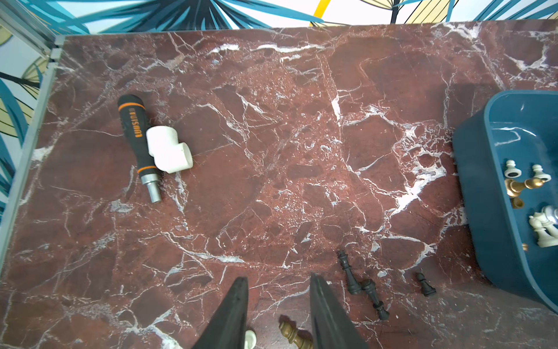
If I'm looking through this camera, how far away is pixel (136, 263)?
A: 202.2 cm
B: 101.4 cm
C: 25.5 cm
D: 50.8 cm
C: 25.5 cm
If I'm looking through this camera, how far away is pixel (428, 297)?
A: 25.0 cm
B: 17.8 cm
A: 25.0 cm
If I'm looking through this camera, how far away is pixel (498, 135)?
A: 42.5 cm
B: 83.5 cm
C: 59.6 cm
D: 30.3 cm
D: 30.3 cm
